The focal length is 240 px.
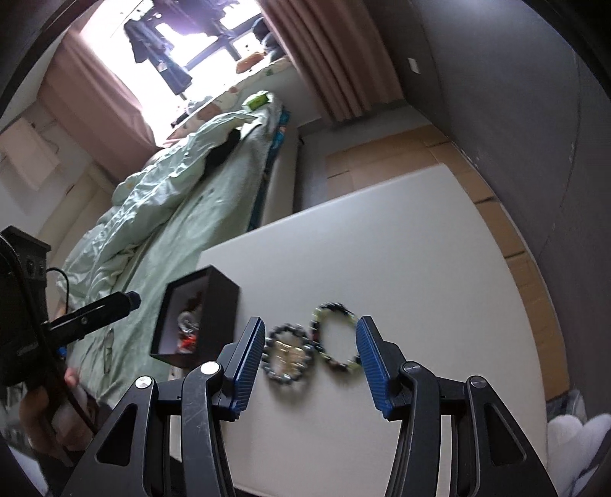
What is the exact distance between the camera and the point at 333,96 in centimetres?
120.0

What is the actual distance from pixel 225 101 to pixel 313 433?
6.023 feet

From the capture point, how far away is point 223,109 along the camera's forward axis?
4.470 feet

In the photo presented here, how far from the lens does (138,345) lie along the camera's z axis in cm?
36.3

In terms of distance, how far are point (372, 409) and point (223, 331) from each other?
0.181m

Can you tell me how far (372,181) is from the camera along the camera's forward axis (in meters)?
0.967

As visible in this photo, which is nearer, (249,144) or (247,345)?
(247,345)

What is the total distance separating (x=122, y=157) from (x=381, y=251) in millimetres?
2284

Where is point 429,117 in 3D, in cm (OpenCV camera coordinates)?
(67.5, -81.8, 100.8)

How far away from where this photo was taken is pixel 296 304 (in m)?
0.250

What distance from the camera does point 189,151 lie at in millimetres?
720

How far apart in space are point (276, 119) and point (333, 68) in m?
0.513

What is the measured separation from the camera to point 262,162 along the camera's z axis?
79.0 cm

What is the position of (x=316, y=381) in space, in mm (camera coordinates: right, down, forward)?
(7, 104, 191)

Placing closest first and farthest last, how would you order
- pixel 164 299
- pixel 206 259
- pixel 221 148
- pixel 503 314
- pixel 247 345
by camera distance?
1. pixel 247 345
2. pixel 503 314
3. pixel 164 299
4. pixel 206 259
5. pixel 221 148

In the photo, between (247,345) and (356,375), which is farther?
(356,375)

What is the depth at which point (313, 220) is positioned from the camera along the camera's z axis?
1.020ft

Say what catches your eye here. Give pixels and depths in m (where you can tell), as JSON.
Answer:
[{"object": "box", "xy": [221, 306], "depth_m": 0.263}, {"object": "bright window", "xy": [199, 46]}, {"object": "grey-blue bracelet", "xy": [273, 369]}]
